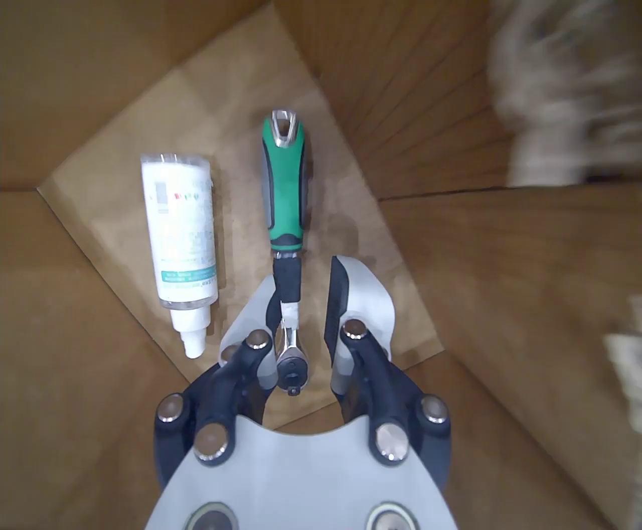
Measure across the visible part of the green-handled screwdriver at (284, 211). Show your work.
Physical size ≈ 18.0 cm
Edges: (284, 110), (286, 390)
Apparent size = sqrt((286 - 284)^2 + (390 - 110)^2) = 280 px
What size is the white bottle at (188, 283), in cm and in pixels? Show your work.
Physical size ≈ 13.7 cm
Edges: (173, 154), (197, 356)
Apparent size = sqrt((197 - 173)^2 + (356 - 154)^2) = 203 px
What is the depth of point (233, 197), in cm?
17.7
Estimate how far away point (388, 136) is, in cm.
10.8
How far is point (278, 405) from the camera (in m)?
0.226
